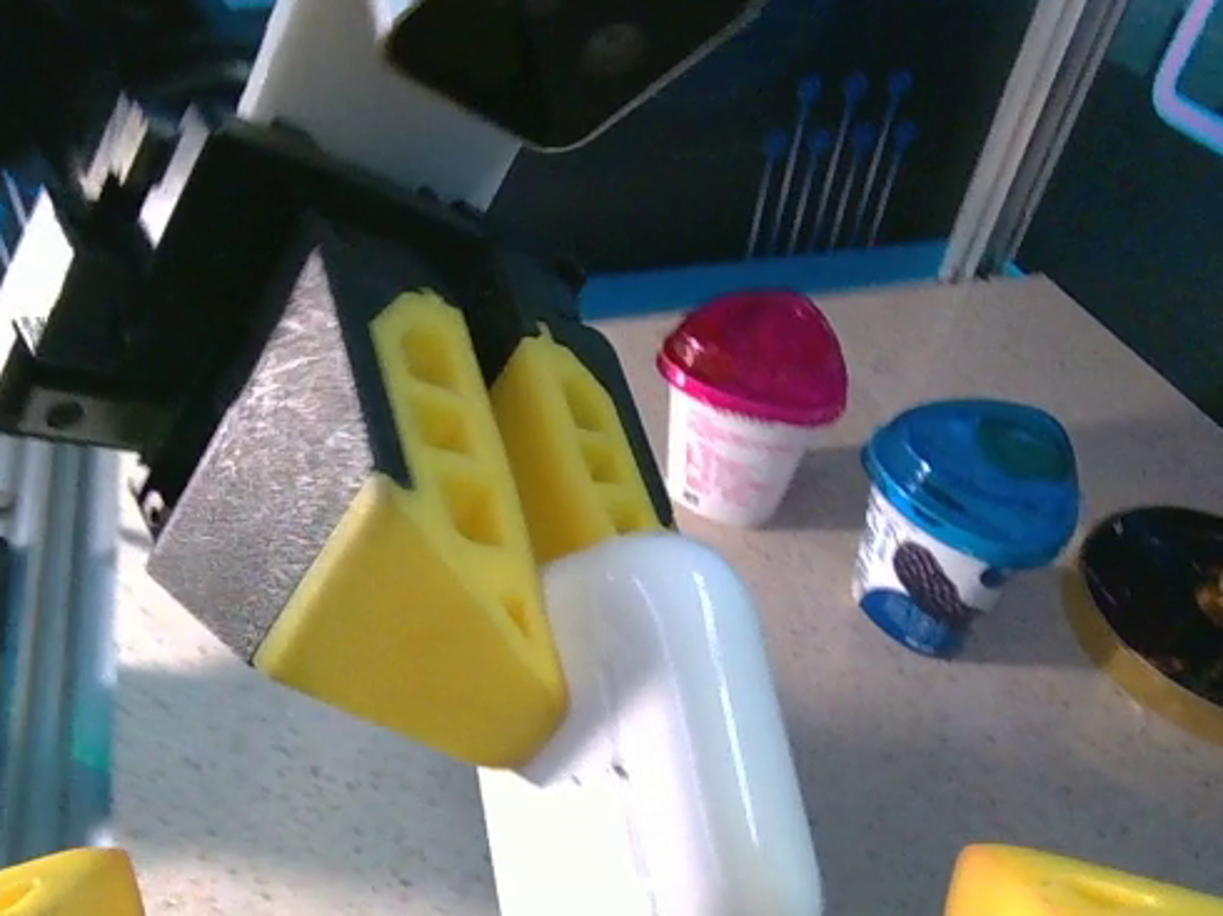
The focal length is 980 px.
### In the camera image, which one lacks the other on its left side: the pink-lidded cup seen at x=752, y=365 or the blue-lidded cup seen at x=972, y=477?
A. the blue-lidded cup
B. the pink-lidded cup
B.

### Which would take less wrapping paper to cover completely, the blue-lidded cup seen at x=972, y=477 or the charging case seen at x=657, y=877?
A. the blue-lidded cup
B. the charging case
B.

### Viewed from the camera, which direction does the pink-lidded cup seen at x=752, y=365 move if it trades places with the blue-lidded cup seen at x=972, y=477: left or right?
A. left
B. right
B.

### At the same range, which of the pink-lidded cup seen at x=752, y=365 or the charging case seen at x=657, y=877 would return fewer points to a depth camera?
A. the pink-lidded cup
B. the charging case
B.

